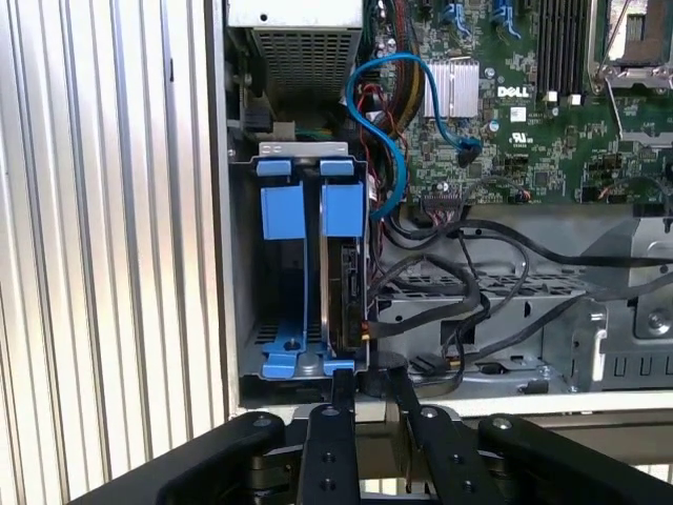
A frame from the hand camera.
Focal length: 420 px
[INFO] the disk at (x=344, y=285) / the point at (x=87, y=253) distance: 10.1 in
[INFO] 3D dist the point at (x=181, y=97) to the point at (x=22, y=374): 11.0 in
